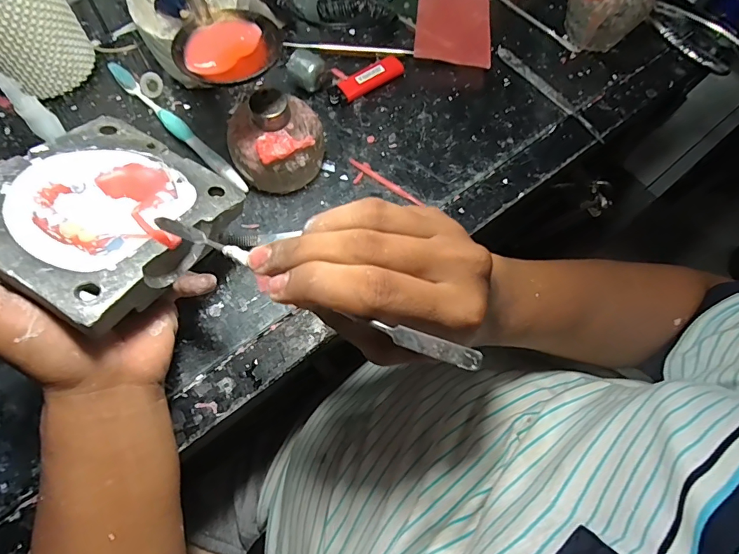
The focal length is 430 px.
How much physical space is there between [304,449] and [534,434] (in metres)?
0.18

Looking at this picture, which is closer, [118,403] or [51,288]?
[51,288]

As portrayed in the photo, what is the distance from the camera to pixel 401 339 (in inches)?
6.82

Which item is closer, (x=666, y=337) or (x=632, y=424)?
(x=632, y=424)

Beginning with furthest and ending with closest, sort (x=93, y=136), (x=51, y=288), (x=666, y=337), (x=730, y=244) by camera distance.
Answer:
1. (x=730, y=244)
2. (x=666, y=337)
3. (x=93, y=136)
4. (x=51, y=288)

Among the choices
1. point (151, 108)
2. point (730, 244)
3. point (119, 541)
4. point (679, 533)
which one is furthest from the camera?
point (730, 244)

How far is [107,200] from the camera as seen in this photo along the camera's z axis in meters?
0.26

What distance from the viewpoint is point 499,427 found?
0.29 metres

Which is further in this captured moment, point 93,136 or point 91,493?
point 93,136

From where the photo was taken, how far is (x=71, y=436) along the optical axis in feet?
0.73

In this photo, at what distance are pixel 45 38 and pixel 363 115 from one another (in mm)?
268

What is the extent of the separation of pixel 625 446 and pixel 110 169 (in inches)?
13.52

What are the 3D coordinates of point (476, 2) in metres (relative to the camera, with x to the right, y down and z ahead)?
(0.114, -0.291, 0.456)

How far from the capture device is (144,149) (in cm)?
28.3

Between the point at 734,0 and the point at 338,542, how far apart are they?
2.519 feet

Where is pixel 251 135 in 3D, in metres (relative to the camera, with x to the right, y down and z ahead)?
(-0.089, -0.108, 0.323)

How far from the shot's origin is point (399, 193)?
1.210 ft

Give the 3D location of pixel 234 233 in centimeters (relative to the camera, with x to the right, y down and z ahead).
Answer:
(-11.1, -3.6, 34.9)

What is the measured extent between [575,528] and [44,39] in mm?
507

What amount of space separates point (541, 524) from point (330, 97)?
1.208 feet

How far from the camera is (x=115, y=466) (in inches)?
9.17

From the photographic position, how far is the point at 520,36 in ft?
1.45

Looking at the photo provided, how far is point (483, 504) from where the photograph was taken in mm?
259
